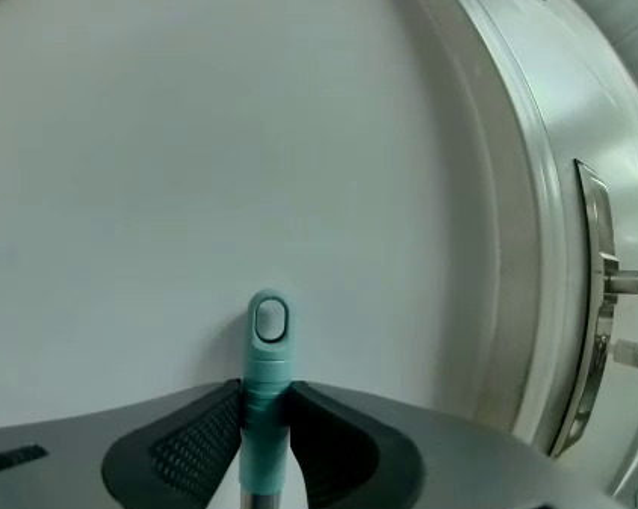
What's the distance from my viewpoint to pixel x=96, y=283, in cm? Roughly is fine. About 9 cm from the camera.
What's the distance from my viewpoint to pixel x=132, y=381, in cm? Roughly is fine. About 9 cm from the camera.
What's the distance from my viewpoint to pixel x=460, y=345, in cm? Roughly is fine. About 13 cm from the camera.
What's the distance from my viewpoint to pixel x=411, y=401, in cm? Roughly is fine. About 13 cm from the camera.
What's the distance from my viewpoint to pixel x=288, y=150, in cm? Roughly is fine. About 12 cm from the camera.
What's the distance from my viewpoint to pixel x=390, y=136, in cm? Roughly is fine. About 14 cm from the camera.
